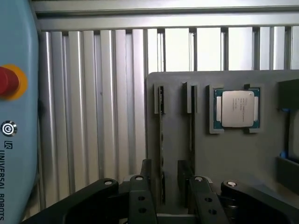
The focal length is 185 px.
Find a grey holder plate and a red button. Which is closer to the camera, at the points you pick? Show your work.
Grey holder plate: at (233, 154), depth ≈ 22.8 cm
Red button: at (9, 81), depth ≈ 17.7 cm
Depths: 17.7 < 22.8
Closer: red button
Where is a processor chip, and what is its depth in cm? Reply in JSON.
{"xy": [236, 108], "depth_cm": 21.1}
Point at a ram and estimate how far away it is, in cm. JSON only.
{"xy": [161, 140], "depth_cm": 20.8}
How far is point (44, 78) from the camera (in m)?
0.234
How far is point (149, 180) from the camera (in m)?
0.110
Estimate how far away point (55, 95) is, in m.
0.237
